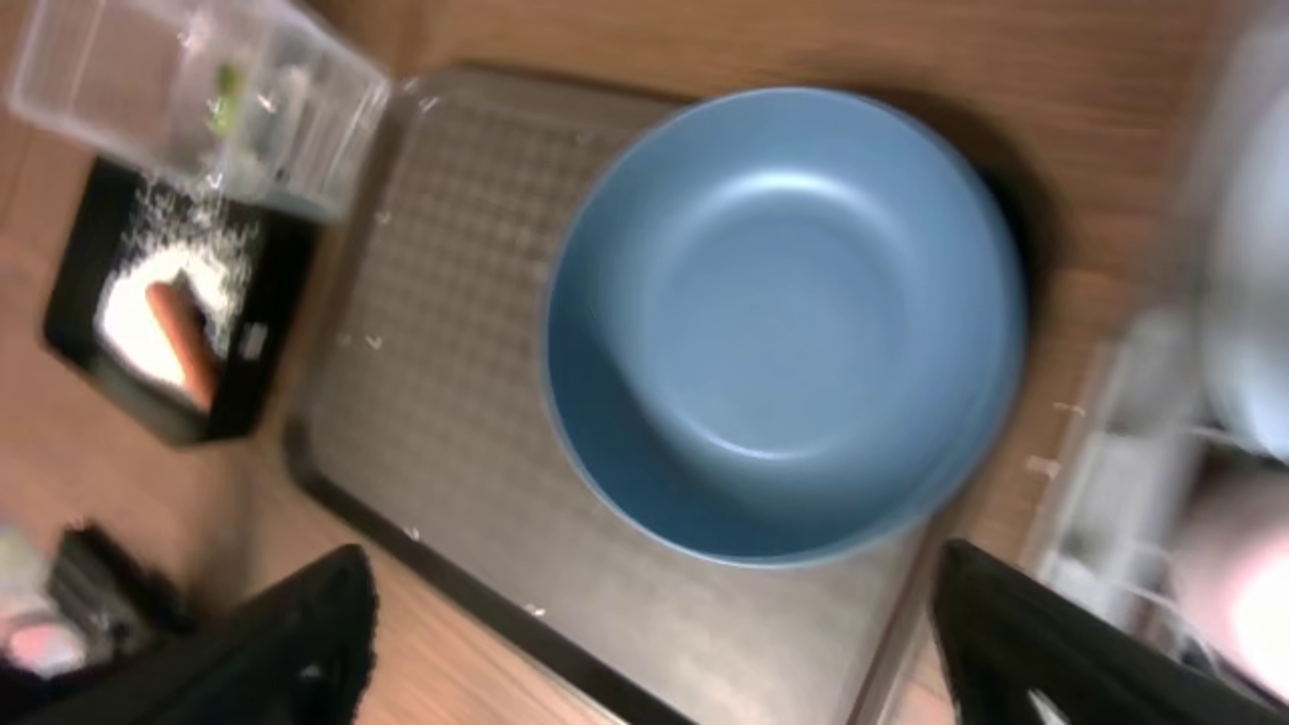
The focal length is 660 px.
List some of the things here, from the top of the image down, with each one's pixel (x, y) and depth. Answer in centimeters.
1. clear plastic container: [254, 101]; 37.5 cm
2. black square container: [280, 246]; 45.3 cm
3. blue bowl: [784, 325]; 31.4 cm
4. white plate: [1245, 331]; 16.1 cm
5. gray baking tray: [421, 419]; 41.1 cm
6. white dish rack: [1149, 438]; 19.8 cm

